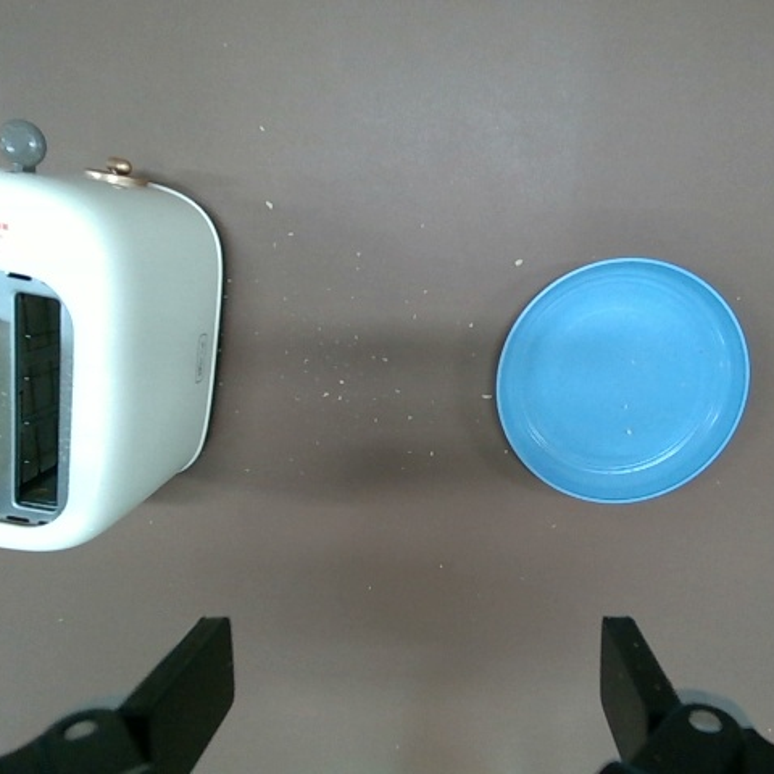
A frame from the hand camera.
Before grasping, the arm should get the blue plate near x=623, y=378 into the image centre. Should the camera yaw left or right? Right
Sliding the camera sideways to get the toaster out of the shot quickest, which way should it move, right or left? Right
